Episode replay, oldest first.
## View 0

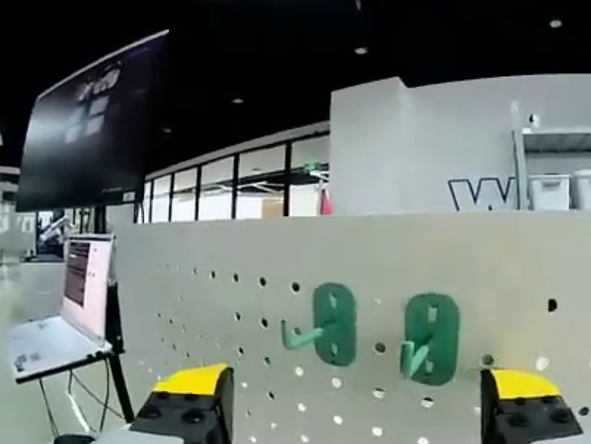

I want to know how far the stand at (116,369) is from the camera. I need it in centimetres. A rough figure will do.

Close to 67 centimetres.

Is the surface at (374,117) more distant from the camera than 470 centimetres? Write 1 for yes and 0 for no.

0

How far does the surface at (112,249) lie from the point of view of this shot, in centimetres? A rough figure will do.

Roughly 62 centimetres.

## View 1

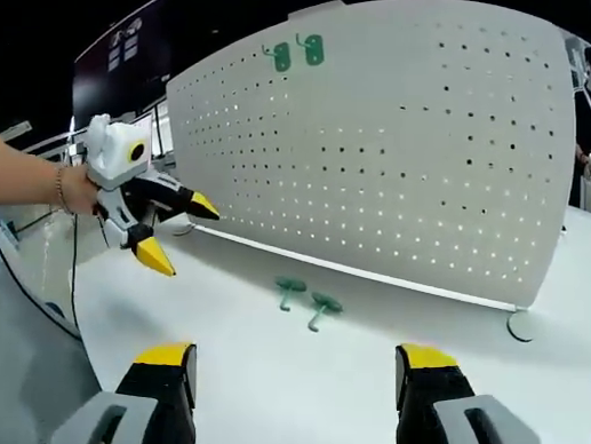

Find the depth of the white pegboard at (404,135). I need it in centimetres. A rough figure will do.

Its depth is about 24 centimetres.

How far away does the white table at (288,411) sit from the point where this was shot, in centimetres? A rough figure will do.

About 16 centimetres.

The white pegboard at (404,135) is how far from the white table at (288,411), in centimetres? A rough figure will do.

roughly 30 centimetres

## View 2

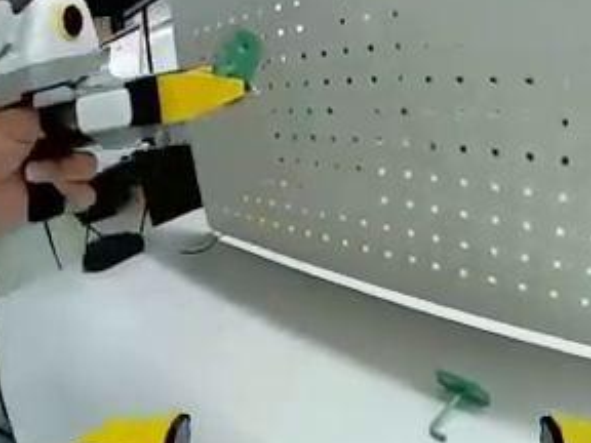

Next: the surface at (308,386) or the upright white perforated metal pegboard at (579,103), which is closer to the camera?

The upright white perforated metal pegboard at (579,103) is closest.

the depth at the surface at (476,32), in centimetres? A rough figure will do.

That's 25 centimetres.

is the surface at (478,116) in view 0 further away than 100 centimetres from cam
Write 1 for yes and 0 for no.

1

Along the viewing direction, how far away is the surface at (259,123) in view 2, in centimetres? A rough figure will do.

It's roughly 46 centimetres from the lens.

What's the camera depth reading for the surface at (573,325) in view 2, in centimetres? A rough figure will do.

Maybe 27 centimetres.

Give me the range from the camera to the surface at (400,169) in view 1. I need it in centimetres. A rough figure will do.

I'd estimate 26 centimetres.

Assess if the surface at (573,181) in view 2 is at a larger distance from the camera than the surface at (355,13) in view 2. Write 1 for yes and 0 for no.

0

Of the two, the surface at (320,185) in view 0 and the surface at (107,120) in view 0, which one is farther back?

My answer is the surface at (320,185) in view 0.

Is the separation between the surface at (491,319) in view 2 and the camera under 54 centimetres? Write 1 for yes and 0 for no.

1

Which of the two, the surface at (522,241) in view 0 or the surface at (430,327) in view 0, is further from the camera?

The surface at (430,327) in view 0.

